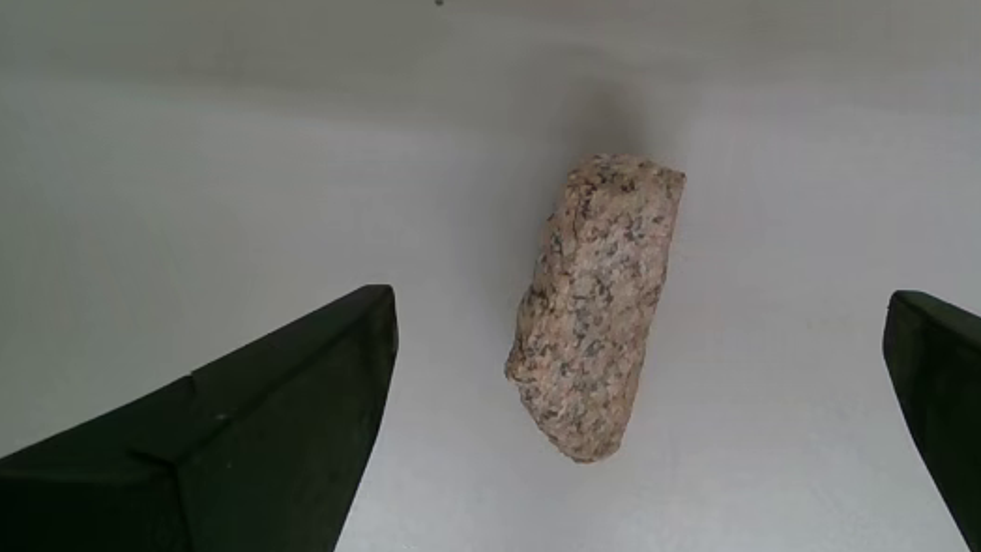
### Quick question, how long is the rock, in centimeters? Return JSON.
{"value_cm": 5.8}

### What depth does the camera see the rock at, in centimeters? Return JSON.
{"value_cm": 13.4}

